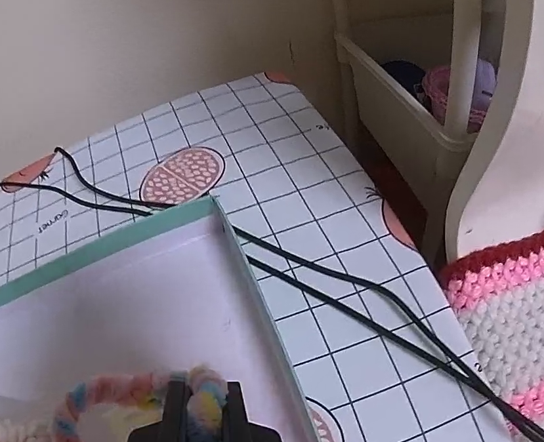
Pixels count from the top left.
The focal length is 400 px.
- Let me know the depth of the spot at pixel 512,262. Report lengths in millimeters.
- 219 millimeters
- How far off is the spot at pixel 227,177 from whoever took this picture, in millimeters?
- 299 millimeters
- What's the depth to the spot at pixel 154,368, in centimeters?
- 20.4 centimeters
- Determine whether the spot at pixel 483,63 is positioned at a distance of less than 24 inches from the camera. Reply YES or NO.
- YES
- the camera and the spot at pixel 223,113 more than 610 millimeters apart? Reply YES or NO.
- NO
